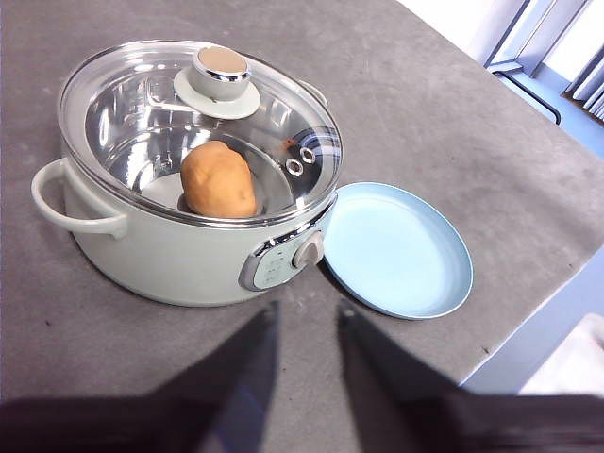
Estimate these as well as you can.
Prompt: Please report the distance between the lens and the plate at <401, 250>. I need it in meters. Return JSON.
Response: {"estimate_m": 0.533}

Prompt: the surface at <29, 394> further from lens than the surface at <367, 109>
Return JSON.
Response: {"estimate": false}

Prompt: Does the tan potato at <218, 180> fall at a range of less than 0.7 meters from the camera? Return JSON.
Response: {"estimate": true}

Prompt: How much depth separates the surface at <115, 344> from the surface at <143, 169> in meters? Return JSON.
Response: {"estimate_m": 0.083}

